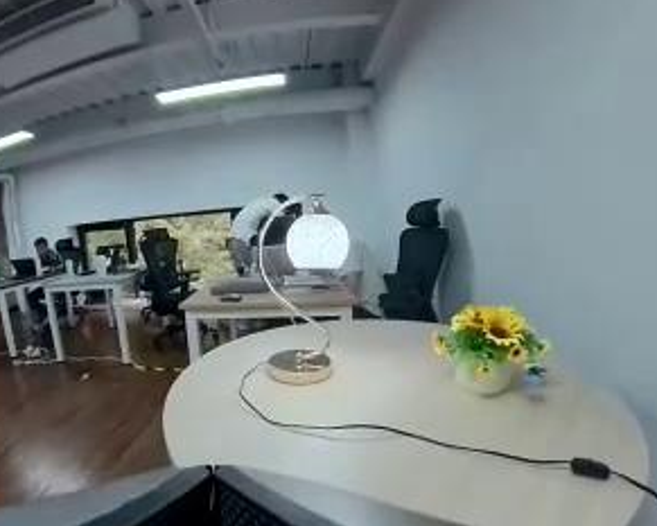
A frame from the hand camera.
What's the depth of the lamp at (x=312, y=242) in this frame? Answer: 71.4 centimetres.
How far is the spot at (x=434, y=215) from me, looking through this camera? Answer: 213.1 centimetres.
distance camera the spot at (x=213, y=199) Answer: 398.3 centimetres.
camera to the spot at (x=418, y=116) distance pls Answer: 245.9 centimetres.
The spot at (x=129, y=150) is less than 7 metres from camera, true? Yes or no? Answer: Yes.
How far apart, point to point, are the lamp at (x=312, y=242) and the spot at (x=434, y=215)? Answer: 158.9 centimetres.
